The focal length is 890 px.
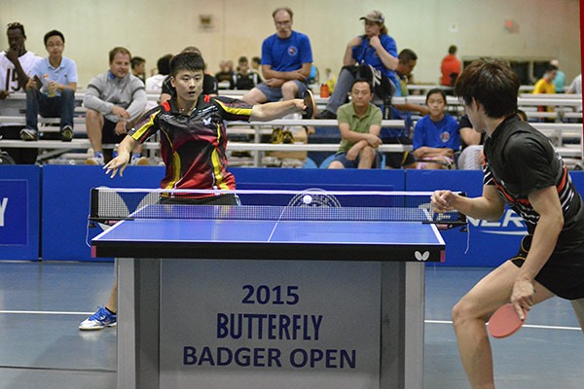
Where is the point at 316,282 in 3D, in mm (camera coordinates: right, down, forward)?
(121, 428, 4324)

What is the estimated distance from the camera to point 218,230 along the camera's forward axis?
14.0 feet

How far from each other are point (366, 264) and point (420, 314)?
512 millimetres

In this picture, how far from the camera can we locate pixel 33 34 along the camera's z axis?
819 inches

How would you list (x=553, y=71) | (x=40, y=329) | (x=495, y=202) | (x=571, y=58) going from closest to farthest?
1. (x=495, y=202)
2. (x=40, y=329)
3. (x=553, y=71)
4. (x=571, y=58)

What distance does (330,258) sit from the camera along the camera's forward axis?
385cm

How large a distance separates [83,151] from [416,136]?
210 inches

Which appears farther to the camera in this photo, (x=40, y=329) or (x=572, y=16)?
(x=572, y=16)

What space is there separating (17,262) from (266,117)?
406 cm

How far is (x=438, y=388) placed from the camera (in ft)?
15.9

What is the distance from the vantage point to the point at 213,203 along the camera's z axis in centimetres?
546

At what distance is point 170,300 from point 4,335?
201cm

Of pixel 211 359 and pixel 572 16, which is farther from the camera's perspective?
pixel 572 16

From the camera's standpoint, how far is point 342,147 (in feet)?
28.4

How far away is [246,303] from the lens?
170 inches

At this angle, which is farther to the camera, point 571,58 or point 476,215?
point 571,58

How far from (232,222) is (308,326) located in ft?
2.28

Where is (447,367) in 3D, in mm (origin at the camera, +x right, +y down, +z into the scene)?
(921, 1025, 5281)

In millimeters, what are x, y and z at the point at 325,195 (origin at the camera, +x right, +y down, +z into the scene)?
(286, 12, 7582)

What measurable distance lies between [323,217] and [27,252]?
453 cm

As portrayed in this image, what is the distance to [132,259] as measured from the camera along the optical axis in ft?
13.1

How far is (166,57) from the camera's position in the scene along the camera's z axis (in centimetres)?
998

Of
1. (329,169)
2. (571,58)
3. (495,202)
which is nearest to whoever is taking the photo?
(495,202)
